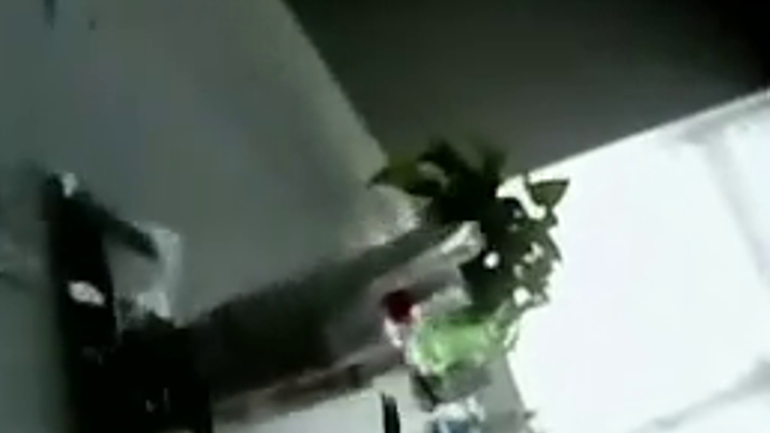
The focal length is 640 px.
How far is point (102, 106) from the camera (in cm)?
35.4
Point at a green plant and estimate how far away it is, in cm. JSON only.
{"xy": [461, 186], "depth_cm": 112.2}
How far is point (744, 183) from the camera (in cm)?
251.7
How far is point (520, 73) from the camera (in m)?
2.722
